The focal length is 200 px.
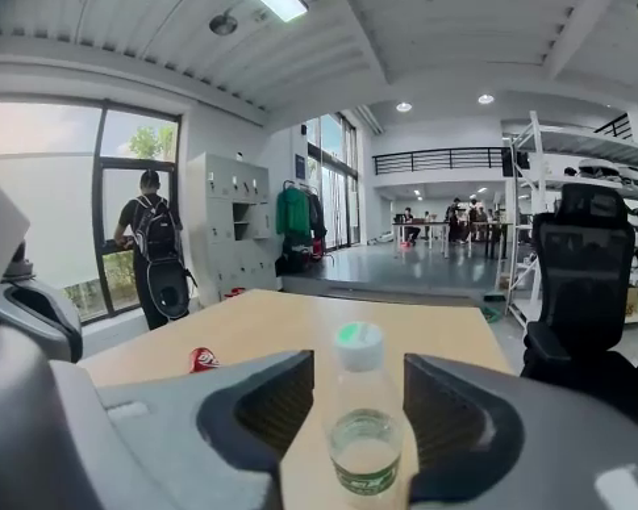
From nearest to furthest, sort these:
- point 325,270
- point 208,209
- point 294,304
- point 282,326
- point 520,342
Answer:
1. point 282,326
2. point 294,304
3. point 520,342
4. point 208,209
5. point 325,270

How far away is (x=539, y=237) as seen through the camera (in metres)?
0.471

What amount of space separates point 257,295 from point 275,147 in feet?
9.775

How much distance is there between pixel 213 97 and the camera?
2018 millimetres

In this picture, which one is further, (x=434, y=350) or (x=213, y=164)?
(x=213, y=164)

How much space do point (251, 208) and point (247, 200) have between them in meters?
0.108

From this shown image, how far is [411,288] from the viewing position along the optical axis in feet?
7.208

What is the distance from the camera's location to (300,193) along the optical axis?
312.9 centimetres

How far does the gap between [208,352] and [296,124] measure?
10.056 ft

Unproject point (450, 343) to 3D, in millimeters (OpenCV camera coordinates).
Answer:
(306, 215, 384)

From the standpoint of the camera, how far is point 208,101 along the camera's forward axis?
198.5 cm

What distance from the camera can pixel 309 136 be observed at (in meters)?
4.000

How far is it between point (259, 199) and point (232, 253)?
2.464 ft

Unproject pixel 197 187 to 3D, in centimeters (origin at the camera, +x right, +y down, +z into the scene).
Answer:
(-124.7, -68.0, 190.3)

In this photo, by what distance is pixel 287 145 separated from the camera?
3.340 metres

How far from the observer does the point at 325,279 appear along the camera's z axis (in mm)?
2777

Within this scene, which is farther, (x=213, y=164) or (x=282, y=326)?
(x=213, y=164)
